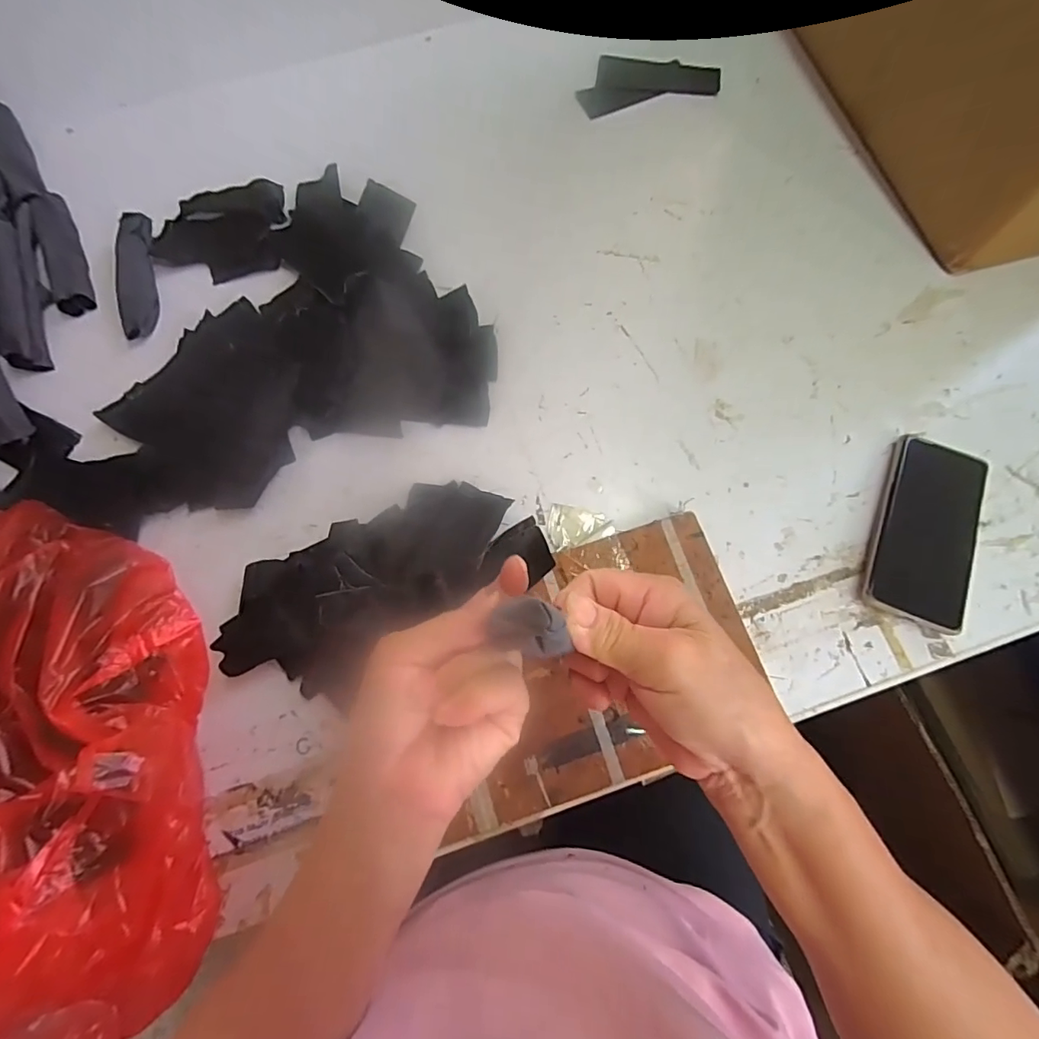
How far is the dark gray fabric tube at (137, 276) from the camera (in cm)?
51.2
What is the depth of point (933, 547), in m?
0.420
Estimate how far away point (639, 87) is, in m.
0.593
